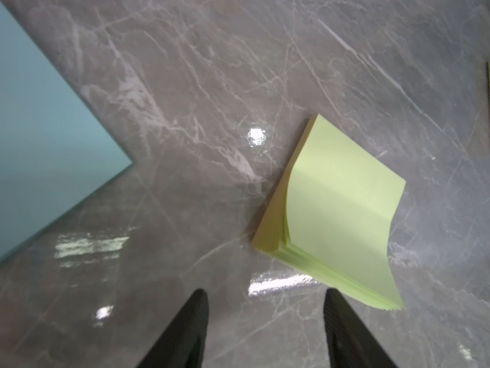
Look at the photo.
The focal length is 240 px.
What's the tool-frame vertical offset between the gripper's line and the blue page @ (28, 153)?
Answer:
up: 5.1 cm
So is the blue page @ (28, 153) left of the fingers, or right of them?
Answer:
left
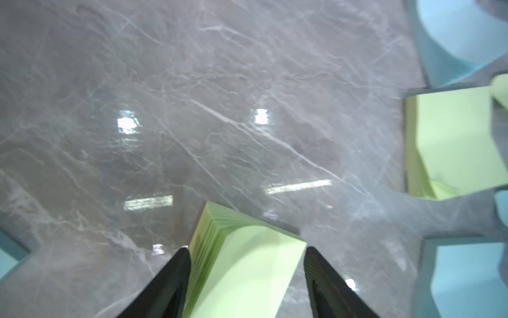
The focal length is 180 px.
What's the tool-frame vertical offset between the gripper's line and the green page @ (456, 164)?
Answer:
up: 1.9 cm
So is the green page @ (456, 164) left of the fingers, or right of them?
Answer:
right
